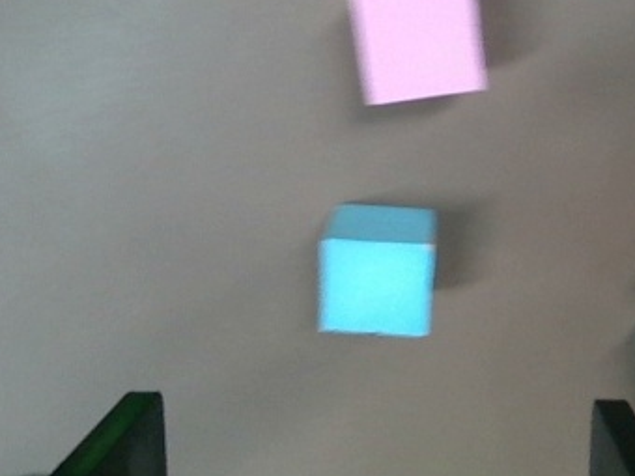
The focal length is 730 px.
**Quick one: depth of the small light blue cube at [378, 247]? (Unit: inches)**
16.2

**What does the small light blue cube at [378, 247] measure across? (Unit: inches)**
2.6

